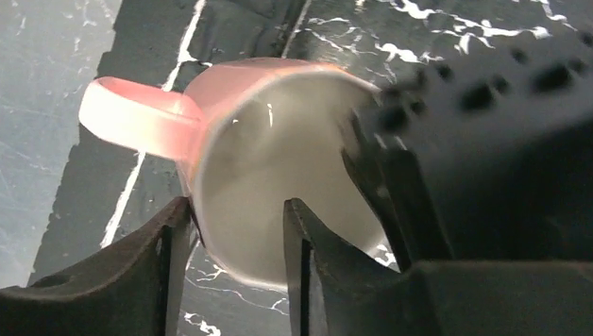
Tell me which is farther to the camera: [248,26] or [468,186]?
[248,26]

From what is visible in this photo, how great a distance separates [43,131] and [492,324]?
35.7 cm

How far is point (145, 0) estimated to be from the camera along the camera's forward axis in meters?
0.292

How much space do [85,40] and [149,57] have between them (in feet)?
0.163

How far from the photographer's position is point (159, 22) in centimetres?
29.8

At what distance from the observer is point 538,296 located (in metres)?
0.035

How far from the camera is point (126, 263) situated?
0.080 metres

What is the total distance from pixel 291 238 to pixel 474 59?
65mm

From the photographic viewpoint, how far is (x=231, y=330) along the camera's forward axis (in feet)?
1.291

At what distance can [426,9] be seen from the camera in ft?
1.062

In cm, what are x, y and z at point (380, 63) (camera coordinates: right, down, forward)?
(6.6, -8.3, 33.2)

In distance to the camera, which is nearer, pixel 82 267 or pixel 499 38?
pixel 82 267

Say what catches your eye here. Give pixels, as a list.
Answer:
- pink mug (264, 173)

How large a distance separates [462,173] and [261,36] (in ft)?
0.858

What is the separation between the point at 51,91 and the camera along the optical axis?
0.303 m

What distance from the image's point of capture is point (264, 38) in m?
0.314

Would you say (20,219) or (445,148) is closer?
(445,148)

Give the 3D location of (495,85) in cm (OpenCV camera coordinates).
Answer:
(4.1, -1.7, 8.9)
